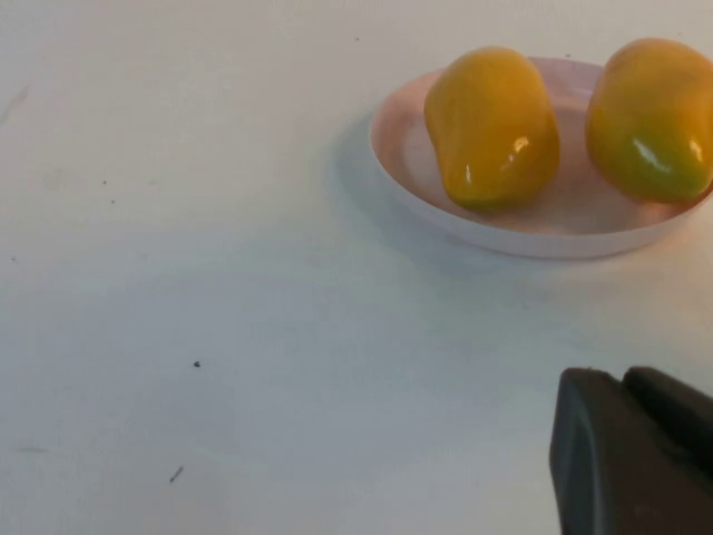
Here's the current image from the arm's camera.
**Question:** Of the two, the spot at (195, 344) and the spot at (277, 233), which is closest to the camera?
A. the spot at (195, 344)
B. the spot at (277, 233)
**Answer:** A. the spot at (195, 344)

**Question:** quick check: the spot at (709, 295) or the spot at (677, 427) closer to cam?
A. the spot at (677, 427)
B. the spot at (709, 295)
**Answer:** A. the spot at (677, 427)

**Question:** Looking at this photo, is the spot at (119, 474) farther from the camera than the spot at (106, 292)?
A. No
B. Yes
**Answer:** A. No

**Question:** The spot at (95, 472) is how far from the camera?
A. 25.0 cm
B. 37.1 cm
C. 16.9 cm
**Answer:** A. 25.0 cm

